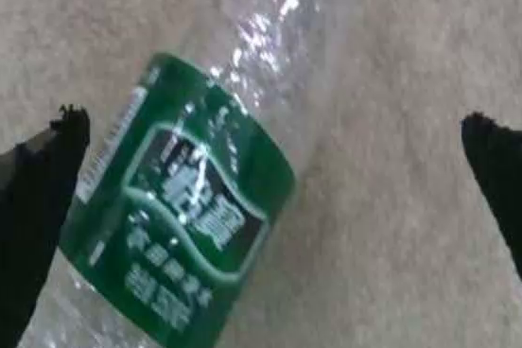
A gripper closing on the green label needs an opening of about 5.2 cm.
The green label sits 12.7 cm from the camera.
